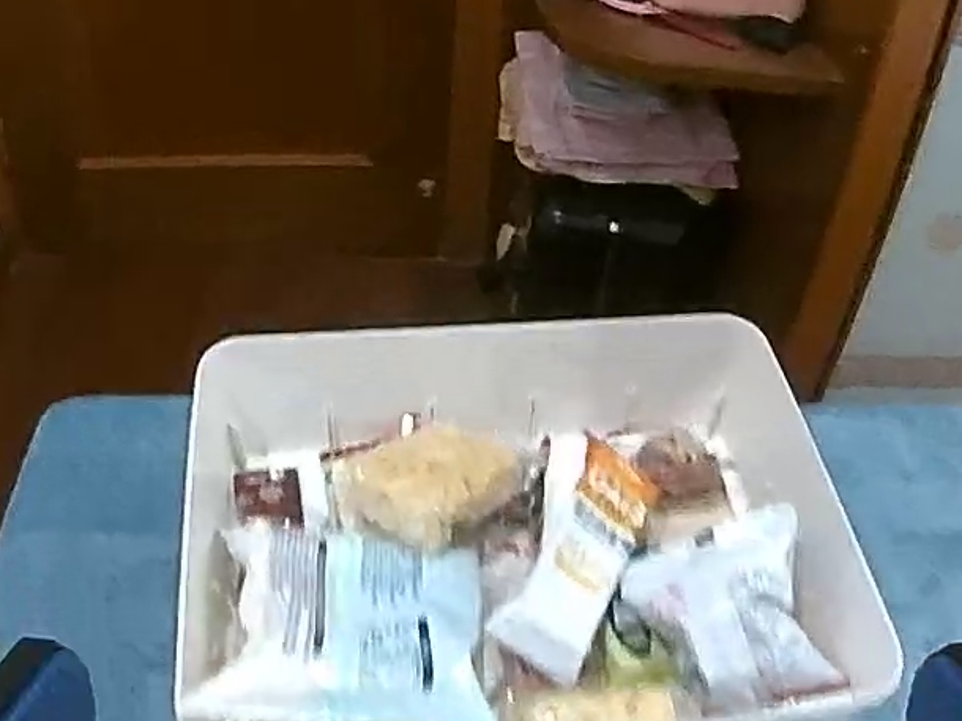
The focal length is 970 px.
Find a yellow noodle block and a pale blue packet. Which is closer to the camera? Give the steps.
Yellow noodle block: at (428, 474), depth ≈ 47.8 cm
Pale blue packet: at (388, 616), depth ≈ 41.5 cm
Comparison: 41.5 < 47.8
Closer: pale blue packet
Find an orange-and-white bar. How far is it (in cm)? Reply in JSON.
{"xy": [577, 552], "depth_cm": 45.6}
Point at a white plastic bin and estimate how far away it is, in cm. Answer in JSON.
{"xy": [246, 395], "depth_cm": 52.8}
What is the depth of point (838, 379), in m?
1.137
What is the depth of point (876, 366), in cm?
112.7
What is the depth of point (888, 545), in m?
0.542
